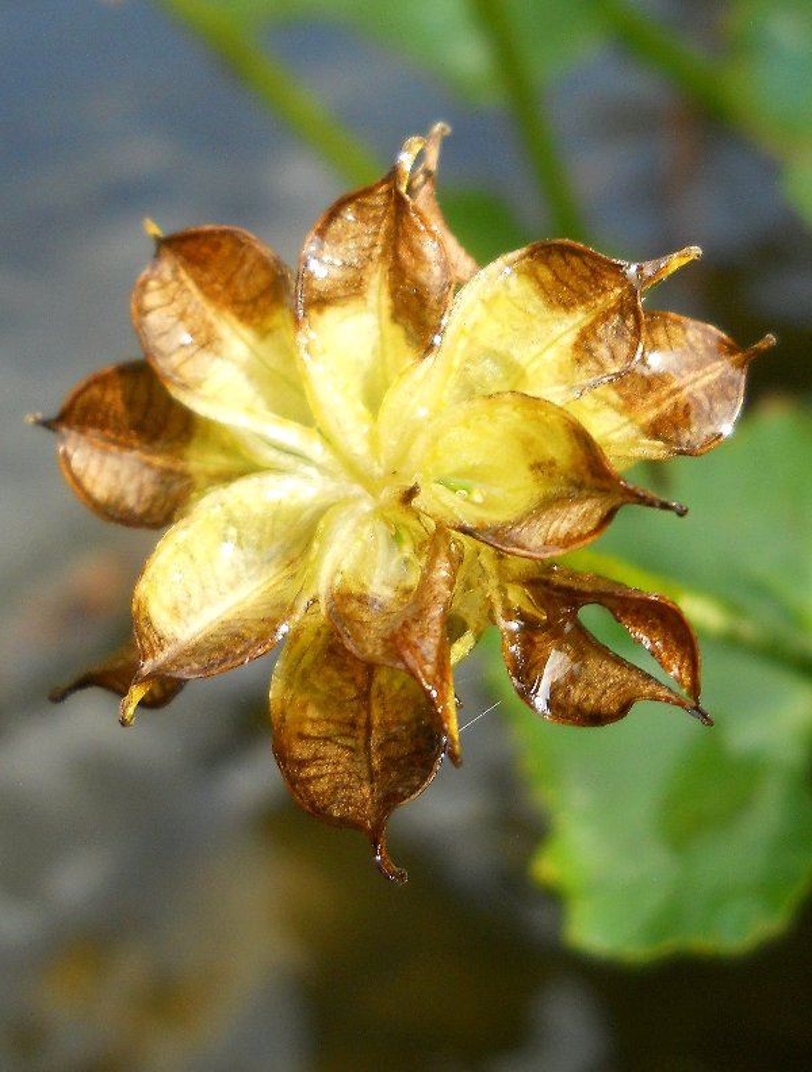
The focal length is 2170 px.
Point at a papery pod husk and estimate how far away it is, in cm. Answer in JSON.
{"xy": [349, 734], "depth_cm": 8.2}
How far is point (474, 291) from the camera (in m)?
0.09
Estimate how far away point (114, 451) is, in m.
0.09
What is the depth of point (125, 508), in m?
0.09
